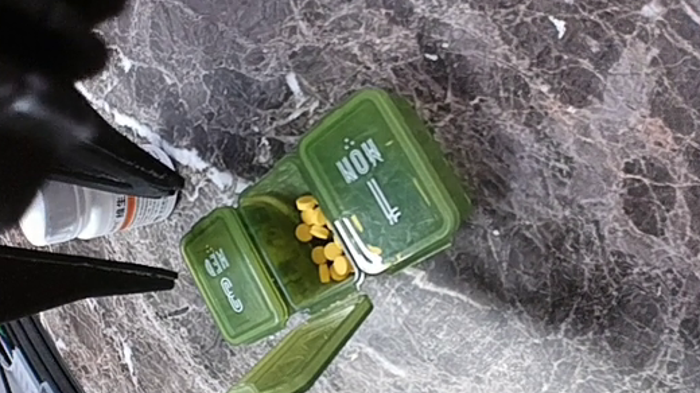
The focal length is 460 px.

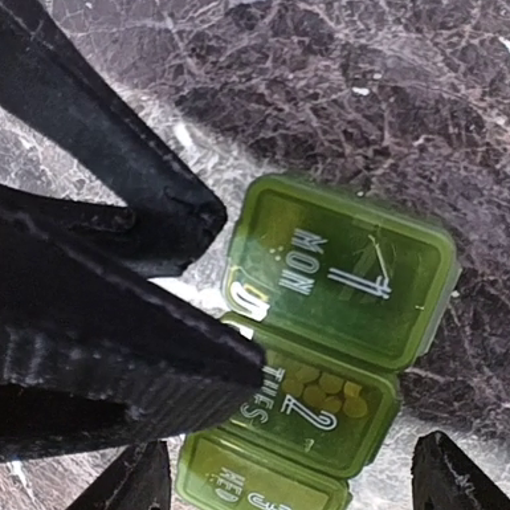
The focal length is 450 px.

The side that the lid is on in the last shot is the right.
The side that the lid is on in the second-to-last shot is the left.
